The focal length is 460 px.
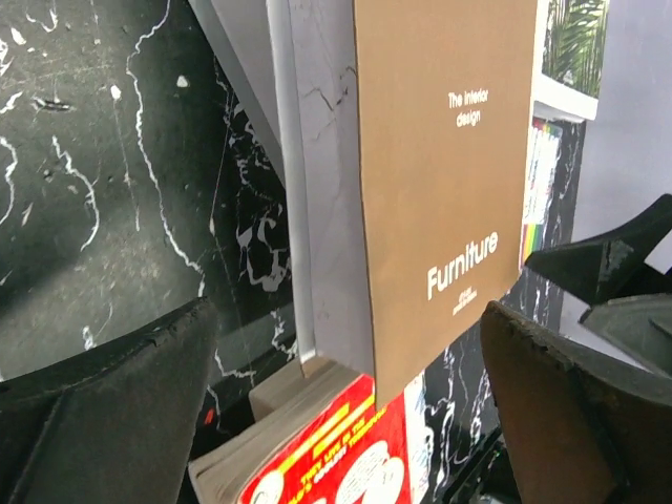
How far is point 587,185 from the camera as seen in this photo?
2.030 feet

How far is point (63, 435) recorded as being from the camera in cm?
7.3

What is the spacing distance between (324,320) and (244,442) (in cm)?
7.2

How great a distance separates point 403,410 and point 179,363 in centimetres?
20.3

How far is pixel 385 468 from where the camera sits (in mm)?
283

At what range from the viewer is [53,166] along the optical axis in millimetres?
157

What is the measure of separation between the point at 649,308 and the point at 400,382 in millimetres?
149

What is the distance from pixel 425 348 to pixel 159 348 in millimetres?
130

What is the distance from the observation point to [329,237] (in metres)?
0.170

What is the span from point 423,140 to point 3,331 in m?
0.163

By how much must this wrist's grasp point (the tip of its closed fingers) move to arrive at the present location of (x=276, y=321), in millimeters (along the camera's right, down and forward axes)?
(-36, 19, 98)

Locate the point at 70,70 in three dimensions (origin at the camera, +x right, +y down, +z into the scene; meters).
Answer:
(-0.089, -0.061, 0.155)

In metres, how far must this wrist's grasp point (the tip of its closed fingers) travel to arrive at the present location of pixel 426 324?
0.067

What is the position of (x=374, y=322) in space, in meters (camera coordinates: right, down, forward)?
(0.015, 0.027, 0.170)

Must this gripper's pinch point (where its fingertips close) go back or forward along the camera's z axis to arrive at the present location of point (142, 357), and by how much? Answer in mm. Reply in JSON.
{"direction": "back", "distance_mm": 50}

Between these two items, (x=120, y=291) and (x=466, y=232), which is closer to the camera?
(x=120, y=291)

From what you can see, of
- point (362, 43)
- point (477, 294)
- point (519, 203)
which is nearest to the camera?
point (362, 43)

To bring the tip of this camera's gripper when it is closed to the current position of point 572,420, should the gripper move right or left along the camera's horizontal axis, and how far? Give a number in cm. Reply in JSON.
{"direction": "right", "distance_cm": 4.2}

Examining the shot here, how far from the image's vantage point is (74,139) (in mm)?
160

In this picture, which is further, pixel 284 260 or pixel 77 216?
pixel 284 260

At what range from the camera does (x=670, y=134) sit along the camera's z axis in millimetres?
543

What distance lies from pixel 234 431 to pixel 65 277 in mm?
120

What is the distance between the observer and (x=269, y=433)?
21.0 cm

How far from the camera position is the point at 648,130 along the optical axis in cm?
55.8

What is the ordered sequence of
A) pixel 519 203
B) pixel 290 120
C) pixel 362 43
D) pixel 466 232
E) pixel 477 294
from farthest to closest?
pixel 519 203 > pixel 477 294 > pixel 466 232 > pixel 290 120 > pixel 362 43

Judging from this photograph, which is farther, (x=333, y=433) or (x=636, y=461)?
(x=333, y=433)

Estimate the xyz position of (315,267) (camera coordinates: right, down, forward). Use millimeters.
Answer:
(-8, 6, 181)
